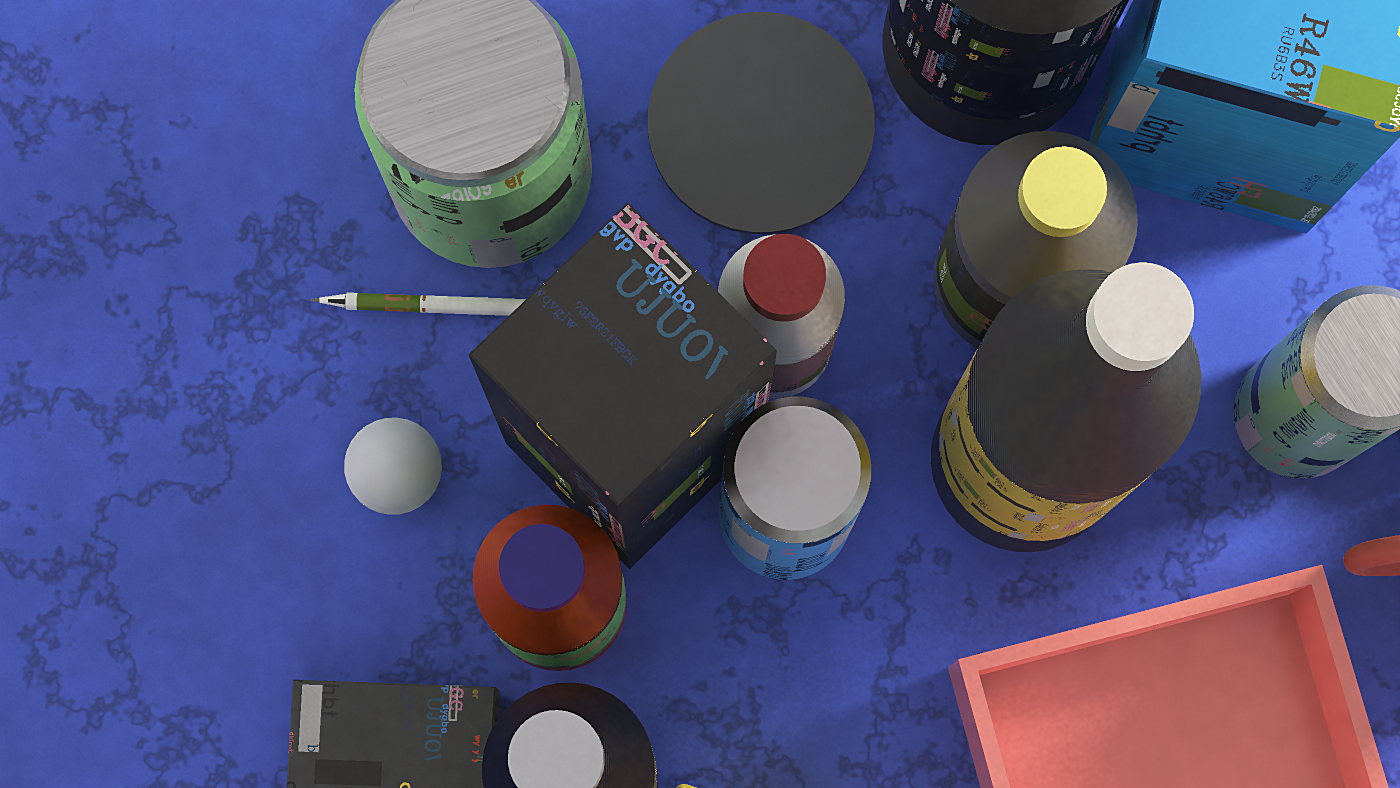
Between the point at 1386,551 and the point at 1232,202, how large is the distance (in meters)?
0.168

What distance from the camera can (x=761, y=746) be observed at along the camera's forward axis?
1112 millimetres

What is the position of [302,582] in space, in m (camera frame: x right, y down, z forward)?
(-0.159, 0.076, 1.123)

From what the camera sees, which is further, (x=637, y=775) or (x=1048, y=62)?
(x=1048, y=62)

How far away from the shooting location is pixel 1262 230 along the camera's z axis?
114.9 centimetres

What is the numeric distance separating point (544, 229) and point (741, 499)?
16.9 cm

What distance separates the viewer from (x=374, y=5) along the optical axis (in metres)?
1.163

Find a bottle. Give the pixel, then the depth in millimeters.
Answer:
(788, 304), 1012 millimeters

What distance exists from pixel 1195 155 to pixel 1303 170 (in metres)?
0.043

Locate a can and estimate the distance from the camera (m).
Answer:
[1325, 386], 1.002 m

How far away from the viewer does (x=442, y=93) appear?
1.012 meters

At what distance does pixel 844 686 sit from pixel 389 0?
34.0 cm

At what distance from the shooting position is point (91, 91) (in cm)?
115.7

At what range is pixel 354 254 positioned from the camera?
1145 mm

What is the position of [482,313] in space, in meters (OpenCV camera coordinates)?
(-0.088, -0.033, 1.137)

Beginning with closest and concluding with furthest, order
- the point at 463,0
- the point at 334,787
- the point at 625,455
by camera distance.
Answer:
1. the point at 625,455
2. the point at 463,0
3. the point at 334,787

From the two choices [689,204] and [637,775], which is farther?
[689,204]

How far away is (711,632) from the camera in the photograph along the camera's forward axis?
1.120 m

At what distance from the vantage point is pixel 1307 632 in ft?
3.627
